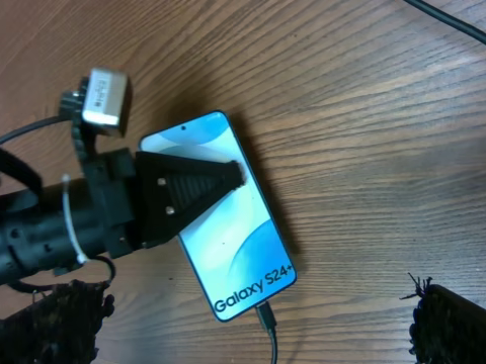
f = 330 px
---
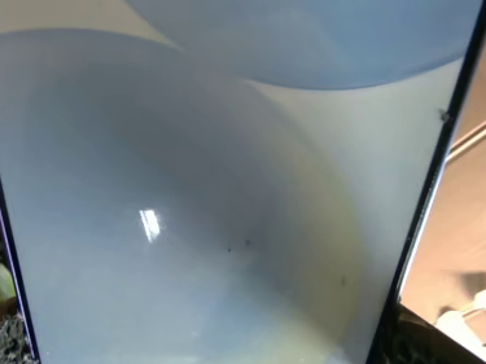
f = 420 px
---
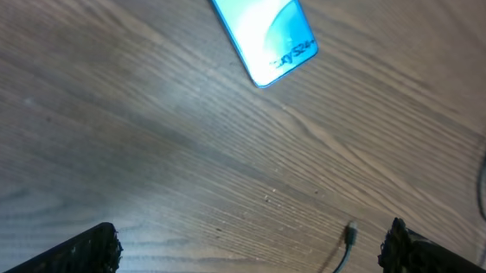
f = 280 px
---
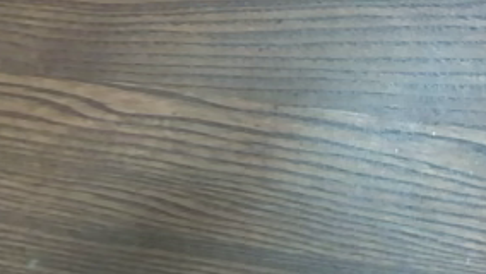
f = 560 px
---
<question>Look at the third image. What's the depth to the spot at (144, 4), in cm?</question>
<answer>I'd estimate 23.2 cm.</answer>
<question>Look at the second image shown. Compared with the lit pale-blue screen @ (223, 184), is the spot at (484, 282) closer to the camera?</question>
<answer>No.</answer>
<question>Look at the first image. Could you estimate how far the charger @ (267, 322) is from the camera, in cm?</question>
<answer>It's 28.5 cm away.</answer>
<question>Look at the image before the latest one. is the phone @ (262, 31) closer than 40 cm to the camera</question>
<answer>Yes.</answer>
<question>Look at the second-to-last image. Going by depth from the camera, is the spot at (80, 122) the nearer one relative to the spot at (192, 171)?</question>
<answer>Yes.</answer>
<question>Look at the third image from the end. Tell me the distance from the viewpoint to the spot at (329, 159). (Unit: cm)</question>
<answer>Maybe 7.1 cm.</answer>
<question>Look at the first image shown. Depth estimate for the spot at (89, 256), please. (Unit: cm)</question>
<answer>Close to 22.8 cm.</answer>
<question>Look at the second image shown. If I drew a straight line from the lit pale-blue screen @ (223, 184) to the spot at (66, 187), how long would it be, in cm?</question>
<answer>They're about 2.7 cm apart.</answer>
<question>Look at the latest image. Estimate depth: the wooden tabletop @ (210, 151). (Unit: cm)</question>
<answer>About 28.3 cm from the camera.</answer>
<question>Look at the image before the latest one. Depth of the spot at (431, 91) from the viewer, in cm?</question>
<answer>Its depth is about 35.0 cm.</answer>
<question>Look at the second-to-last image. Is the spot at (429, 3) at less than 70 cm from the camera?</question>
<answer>Yes.</answer>
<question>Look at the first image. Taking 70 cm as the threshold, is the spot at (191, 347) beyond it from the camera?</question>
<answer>No.</answer>
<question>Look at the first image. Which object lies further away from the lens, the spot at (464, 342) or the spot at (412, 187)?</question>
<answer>My answer is the spot at (412, 187).</answer>
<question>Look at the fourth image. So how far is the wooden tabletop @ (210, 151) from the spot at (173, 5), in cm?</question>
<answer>Looks like 7.6 cm.</answer>
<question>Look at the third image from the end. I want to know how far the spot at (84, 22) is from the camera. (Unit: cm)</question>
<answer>Roughly 5.9 cm from the viewpoint.</answer>
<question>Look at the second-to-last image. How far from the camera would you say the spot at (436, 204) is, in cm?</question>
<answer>Maybe 39.1 cm.</answer>
